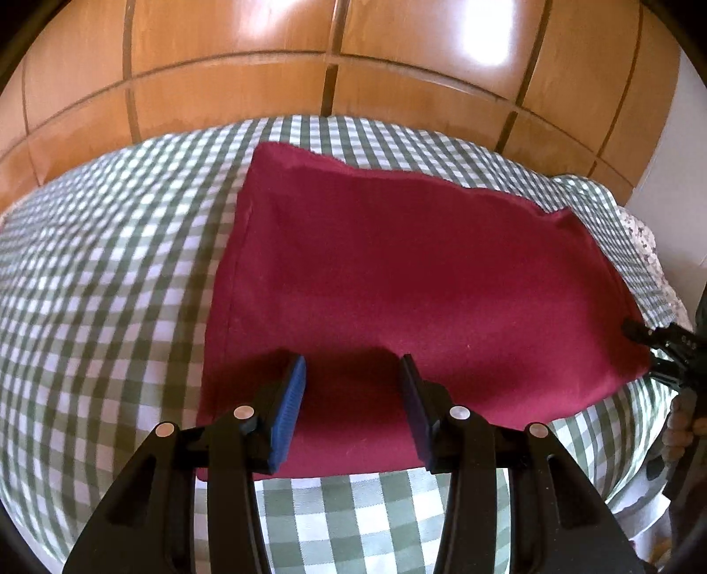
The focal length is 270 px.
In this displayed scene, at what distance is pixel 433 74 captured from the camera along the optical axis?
342 millimetres

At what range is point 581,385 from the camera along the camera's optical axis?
5.02 inches

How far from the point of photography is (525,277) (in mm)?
166

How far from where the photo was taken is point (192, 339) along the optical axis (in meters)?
0.148

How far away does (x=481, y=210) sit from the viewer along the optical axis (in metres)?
0.203

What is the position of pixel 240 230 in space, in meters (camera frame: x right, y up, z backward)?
(-0.067, 0.041, -0.151)

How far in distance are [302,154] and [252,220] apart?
9.7 cm

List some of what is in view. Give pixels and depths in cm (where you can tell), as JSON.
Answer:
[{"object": "wooden panelled wardrobe", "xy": [309, 66], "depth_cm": 30.3}, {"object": "dark red cloth", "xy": [397, 282], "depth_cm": 14.9}, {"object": "green-and-white checked bedcover", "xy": [110, 274]}]

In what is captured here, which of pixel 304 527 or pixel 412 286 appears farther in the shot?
pixel 412 286

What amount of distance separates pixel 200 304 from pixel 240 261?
54 millimetres

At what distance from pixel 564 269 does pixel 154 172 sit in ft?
1.540

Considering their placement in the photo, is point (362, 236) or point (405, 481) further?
point (362, 236)

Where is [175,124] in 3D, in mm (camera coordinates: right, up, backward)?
(-296, 294, -317)

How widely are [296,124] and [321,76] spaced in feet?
0.323

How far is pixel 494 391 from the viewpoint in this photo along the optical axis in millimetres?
120

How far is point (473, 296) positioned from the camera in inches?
5.88

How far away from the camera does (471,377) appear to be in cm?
12.4

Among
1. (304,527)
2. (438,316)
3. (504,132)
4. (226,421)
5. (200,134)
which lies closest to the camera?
(226,421)
